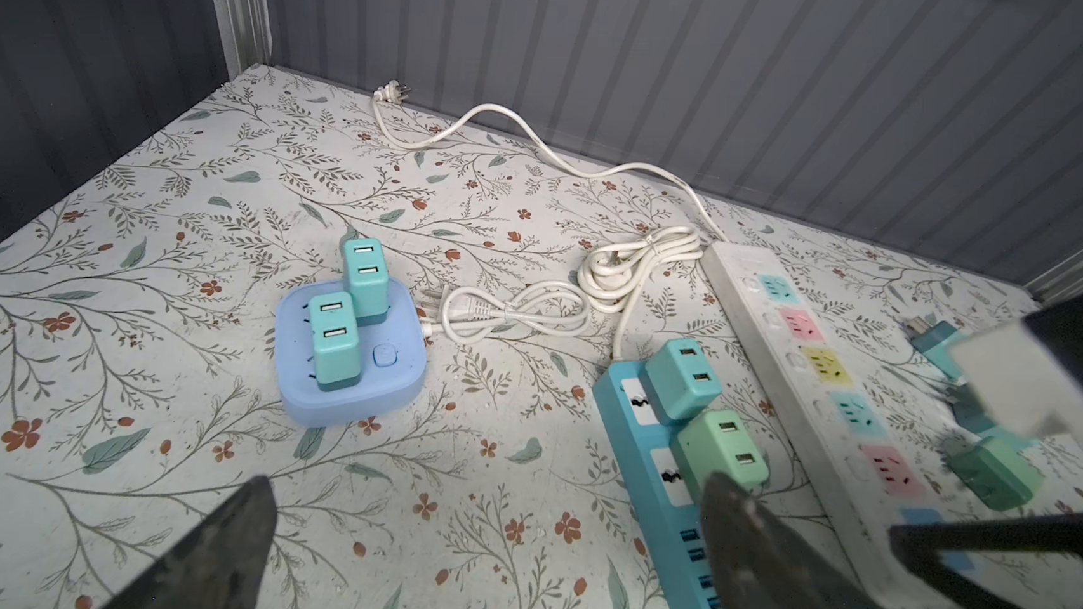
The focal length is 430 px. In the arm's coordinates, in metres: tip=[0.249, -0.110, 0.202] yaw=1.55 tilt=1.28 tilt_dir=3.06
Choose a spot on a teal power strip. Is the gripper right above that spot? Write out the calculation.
Teal power strip: at (670, 523)
Where the gripper would land: below the image
Error right in the image ≈ 0.152 m
Error up in the image ≈ 0.050 m
Image right, in the arm's axes = (cos(yaw), sin(yaw)) = (cos(1.55), sin(1.55)) = (0.021, 1.000)
Image up, in the arm's axes = (-sin(yaw), cos(yaw)) = (-1.000, 0.021)
Move = error right × image right + error up × image up = 0.152 × (0.021, 1.000) + 0.050 × (-1.000, 0.021) = (-0.047, 0.153) m
Target = tip + move = (0.249, -0.110) + (-0.047, 0.153) = (0.202, 0.043) m
Distance to move = √((-0.047)² + 0.153²) = 0.160 m
Lined up (within 0.02 m)? 0.160 ≥ 0.02, so no
